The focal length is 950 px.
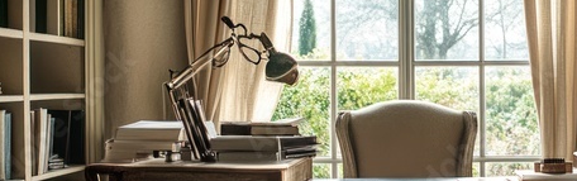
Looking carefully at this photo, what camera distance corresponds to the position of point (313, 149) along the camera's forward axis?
2.95 metres

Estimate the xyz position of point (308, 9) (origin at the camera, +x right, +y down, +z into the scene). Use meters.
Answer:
(0.10, -0.40, 4.70)

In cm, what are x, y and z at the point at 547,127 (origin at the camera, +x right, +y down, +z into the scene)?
(122, 17, 439)

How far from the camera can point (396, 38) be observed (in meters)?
4.66

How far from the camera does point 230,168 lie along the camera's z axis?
2.57 meters

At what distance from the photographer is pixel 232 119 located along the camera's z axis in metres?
4.50

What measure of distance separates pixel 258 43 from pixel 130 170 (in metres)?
2.02

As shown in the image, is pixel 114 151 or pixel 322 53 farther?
pixel 322 53

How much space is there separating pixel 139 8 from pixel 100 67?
0.34m

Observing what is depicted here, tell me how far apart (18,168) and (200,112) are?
1.36 m

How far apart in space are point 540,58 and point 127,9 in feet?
6.56

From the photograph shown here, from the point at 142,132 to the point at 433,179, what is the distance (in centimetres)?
97

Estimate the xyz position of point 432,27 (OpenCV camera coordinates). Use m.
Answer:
(0.71, -0.31, 4.64)

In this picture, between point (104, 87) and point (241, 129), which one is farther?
point (104, 87)

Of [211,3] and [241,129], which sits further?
[211,3]

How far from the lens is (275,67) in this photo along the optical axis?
113 inches

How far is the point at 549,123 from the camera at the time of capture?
4384mm

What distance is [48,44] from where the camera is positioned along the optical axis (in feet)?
14.8

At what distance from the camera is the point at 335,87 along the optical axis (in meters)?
4.68

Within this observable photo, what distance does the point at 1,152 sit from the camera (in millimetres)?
3726

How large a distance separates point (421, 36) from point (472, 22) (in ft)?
0.85
